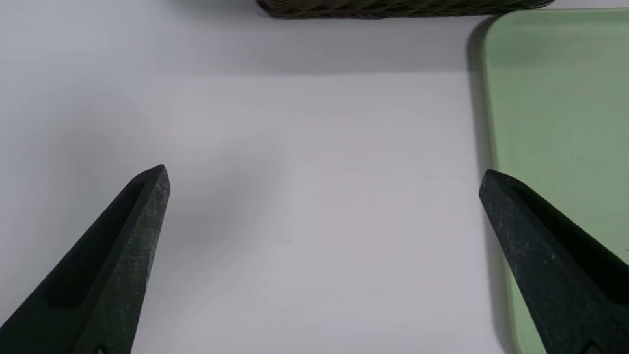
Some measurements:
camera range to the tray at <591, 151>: 0.316 metres
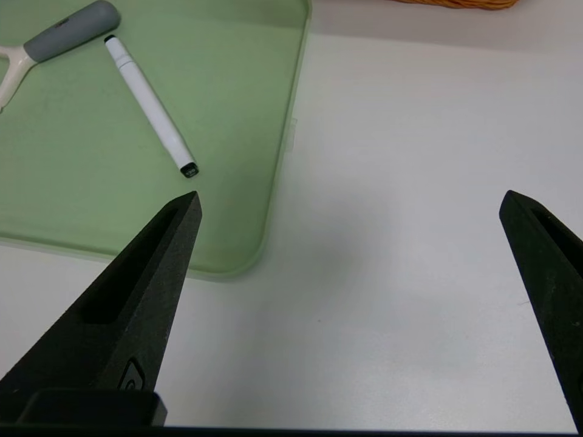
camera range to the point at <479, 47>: 0.328 metres
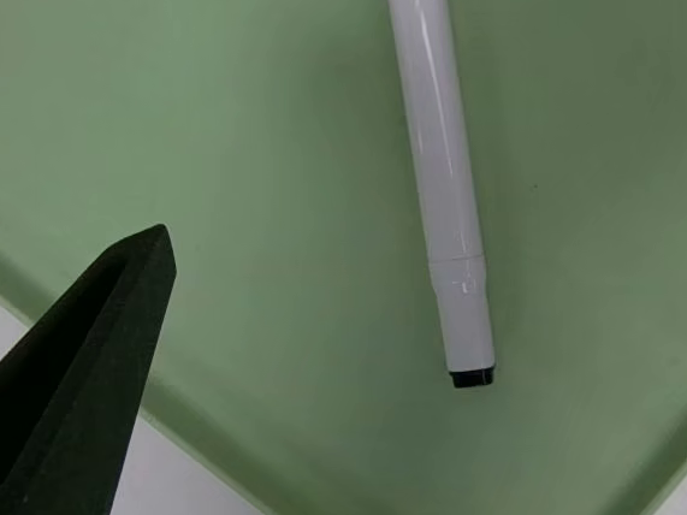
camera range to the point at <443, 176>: 0.218 metres
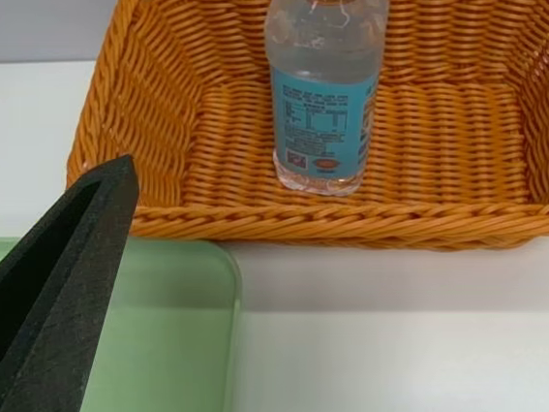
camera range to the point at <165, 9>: 0.425 metres
